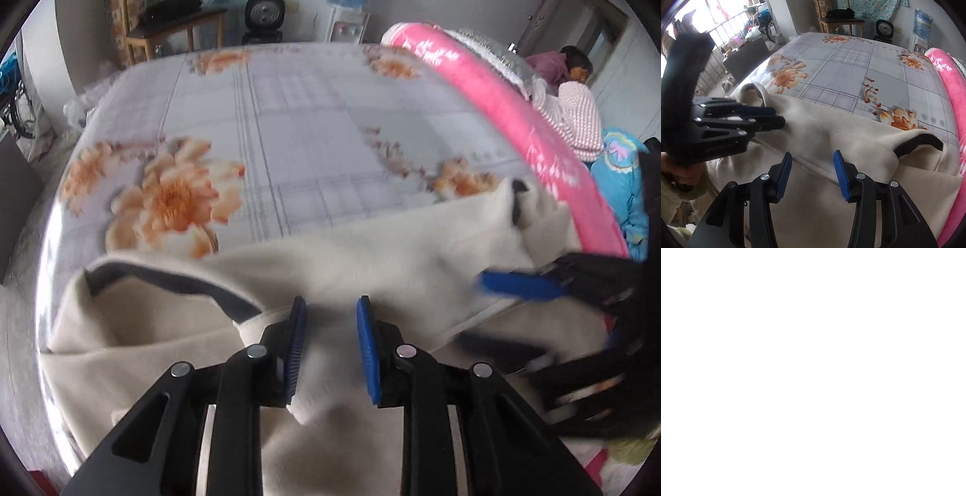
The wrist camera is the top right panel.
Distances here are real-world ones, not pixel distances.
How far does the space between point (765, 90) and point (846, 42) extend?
0.323 metres

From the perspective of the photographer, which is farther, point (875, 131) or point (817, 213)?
point (875, 131)

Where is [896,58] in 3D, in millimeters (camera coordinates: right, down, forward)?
(245, -195, 233)

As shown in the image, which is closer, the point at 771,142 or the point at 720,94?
the point at 771,142

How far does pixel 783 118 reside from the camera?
14.5cm

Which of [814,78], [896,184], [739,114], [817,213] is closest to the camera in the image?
[896,184]

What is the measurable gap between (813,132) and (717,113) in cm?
12.7

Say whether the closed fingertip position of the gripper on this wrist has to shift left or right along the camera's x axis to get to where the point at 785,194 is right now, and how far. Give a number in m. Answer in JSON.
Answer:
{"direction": "left", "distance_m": 0.034}

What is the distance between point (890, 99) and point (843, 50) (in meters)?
0.210

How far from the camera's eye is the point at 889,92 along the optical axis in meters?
0.181

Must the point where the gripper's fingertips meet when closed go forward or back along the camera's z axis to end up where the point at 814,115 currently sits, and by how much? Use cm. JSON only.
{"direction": "forward", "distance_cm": 3.0}

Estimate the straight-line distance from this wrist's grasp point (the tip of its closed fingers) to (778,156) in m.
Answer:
0.052

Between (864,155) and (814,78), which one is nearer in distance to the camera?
(864,155)

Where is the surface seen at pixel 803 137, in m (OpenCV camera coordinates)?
(-0.011, 0.013, 0.140)

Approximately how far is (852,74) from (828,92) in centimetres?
7.6

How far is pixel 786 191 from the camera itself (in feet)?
0.417

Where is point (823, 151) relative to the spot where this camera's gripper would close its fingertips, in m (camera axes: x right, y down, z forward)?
(0.012, -0.008, 0.002)

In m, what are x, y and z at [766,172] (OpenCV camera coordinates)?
(-0.063, 0.062, 0.142)

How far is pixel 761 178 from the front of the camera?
0.236 ft

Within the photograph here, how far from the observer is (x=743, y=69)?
1110 mm

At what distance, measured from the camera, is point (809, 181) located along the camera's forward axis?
128mm

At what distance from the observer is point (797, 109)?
0.557 feet

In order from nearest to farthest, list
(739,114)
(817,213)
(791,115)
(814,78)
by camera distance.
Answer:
(817,213), (739,114), (791,115), (814,78)

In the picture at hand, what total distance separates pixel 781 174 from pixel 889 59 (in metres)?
0.357

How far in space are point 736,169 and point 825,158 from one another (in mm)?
136

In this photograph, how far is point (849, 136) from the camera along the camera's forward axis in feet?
0.433

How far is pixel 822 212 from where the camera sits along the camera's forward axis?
0.351 ft
